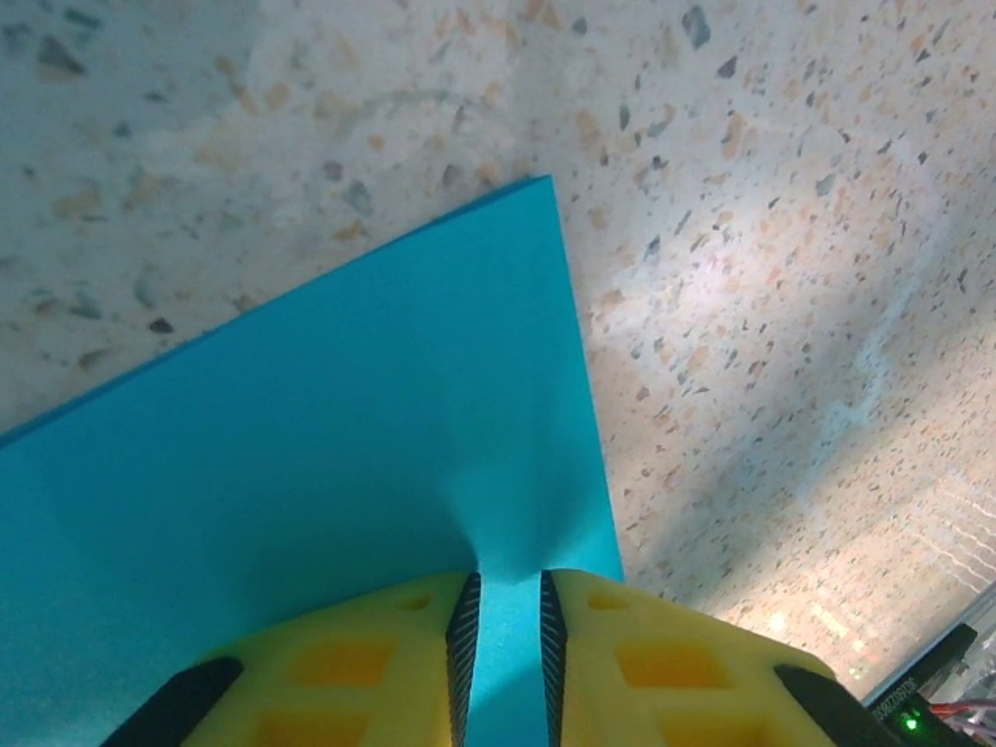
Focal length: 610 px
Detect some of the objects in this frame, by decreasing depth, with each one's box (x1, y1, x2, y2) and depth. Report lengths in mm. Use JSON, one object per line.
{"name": "black electronic device", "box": [867, 622, 977, 747], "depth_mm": 377}
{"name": "blue paper sheet", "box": [0, 179, 621, 747], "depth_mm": 69}

